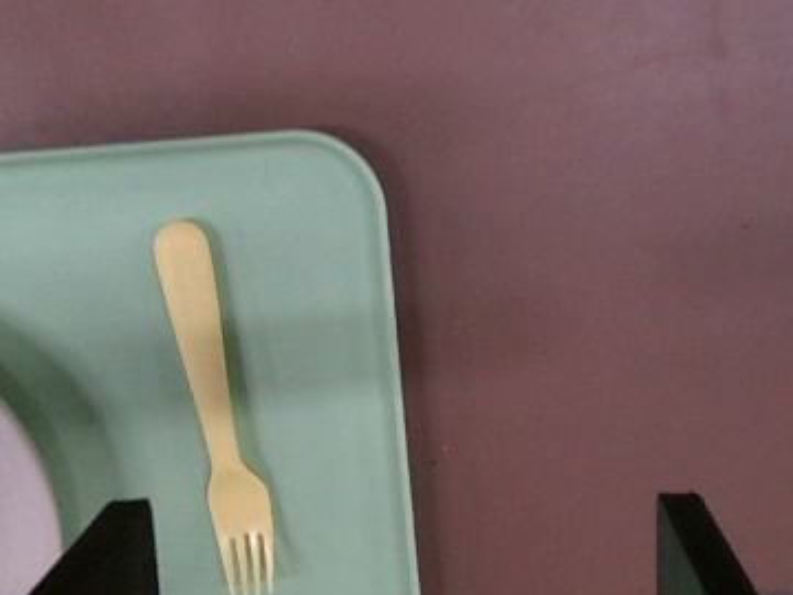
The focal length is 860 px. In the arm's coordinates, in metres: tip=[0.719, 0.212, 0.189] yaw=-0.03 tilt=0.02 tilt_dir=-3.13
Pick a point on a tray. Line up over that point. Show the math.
Tray: at (9, 258)
Spot straight below the gripper: (440, 290)
Offset right in the picture ≈ -0.174 m
Offset up in the picture ≈ 0.016 m
Picture right, in the arm's axes = (cos(yaw), sin(yaw)) = (cos(-0.03), sin(-0.03)) = (1.000, -0.030)
Picture up, in the arm's axes = (-sin(yaw), cos(yaw)) = (0.030, 1.000)
Move = offset right × picture right + offset up × picture up = -0.174 × (1.000, -0.030) + 0.016 × (0.030, 1.000) = (-0.174, 0.021) m
New position = tip + move = (0.719, 0.212) + (-0.174, 0.021) = (0.545, 0.233) m
Distance to move = √((-0.174)² + 0.021²) = 0.175 m
Already lined up (within 0.02 m)? 0.175 ≥ 0.02, so no
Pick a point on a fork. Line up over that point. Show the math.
Fork: at (241, 501)
Spot straight below the gripper: (440, 290)
Offset right in the picture ≈ -0.084 m
Offset up in the picture ≈ -0.088 m
Picture right, in the arm's axes = (cos(yaw), sin(yaw)) = (cos(-0.03), sin(-0.03)) = (1.000, -0.030)
Picture up, in the arm's axes = (-sin(yaw), cos(yaw)) = (0.030, 1.000)
Move = offset right × picture right + offset up × picture up = -0.084 × (1.000, -0.030) + (-0.088) × (0.030, 1.000) = (-0.087, -0.085) m
New position = tip + move = (0.719, 0.212) + (-0.087, -0.085) = (0.632, 0.127) m
Distance to move = √((-0.087)² + (-0.085)²) = 0.122 m
Already lined up (within 0.02 m)? 0.122 ≥ 0.02, so no
